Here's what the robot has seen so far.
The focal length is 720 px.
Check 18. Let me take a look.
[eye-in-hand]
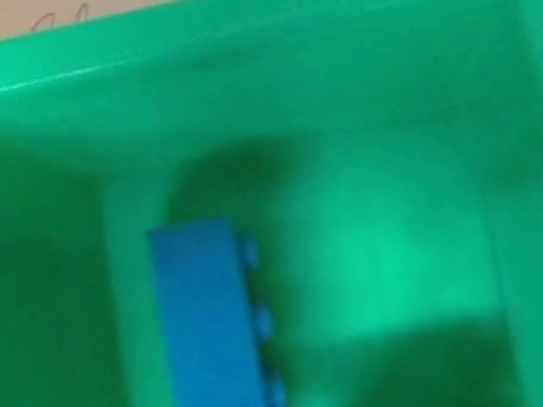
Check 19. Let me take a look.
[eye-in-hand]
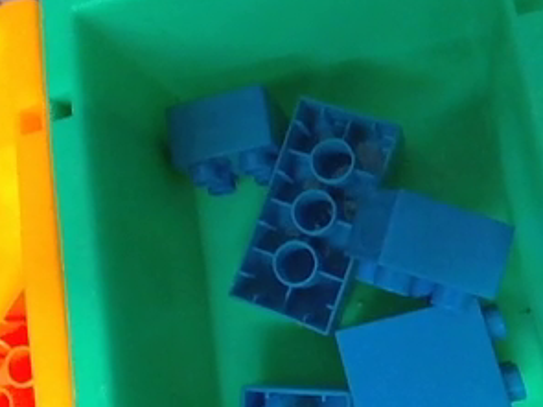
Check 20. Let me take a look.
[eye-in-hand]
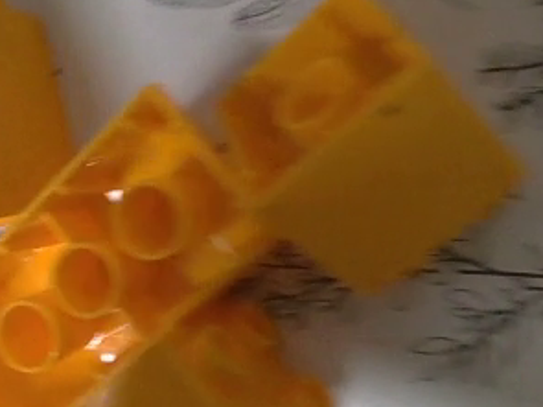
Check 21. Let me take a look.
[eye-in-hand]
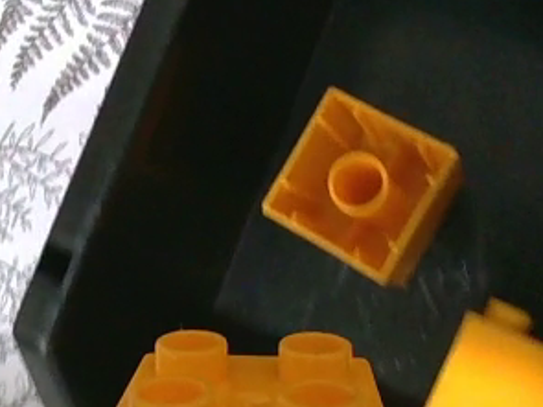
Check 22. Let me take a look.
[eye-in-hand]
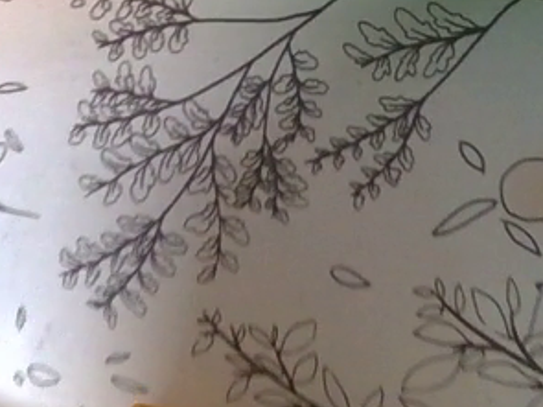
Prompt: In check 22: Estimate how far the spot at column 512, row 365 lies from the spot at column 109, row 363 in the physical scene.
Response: Around 0.059 metres.

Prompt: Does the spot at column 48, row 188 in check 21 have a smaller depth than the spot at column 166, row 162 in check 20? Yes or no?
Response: No.

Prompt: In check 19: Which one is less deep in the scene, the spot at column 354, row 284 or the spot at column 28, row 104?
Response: The spot at column 28, row 104.

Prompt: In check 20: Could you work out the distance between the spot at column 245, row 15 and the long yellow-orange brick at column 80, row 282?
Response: Around 0.056 metres.

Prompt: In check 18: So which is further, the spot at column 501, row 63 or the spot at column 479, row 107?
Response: The spot at column 479, row 107.

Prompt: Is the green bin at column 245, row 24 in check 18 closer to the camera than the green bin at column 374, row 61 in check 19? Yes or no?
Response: Yes.

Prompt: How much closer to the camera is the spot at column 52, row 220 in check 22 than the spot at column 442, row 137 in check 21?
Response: 0.087 metres.

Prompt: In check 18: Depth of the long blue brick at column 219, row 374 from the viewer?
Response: Around 0.162 metres.

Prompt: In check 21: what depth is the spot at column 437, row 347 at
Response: Around 0.190 metres.

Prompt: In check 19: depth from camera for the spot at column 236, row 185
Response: Around 0.242 metres.

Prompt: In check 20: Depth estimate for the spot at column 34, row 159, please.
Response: Around 0.125 metres.

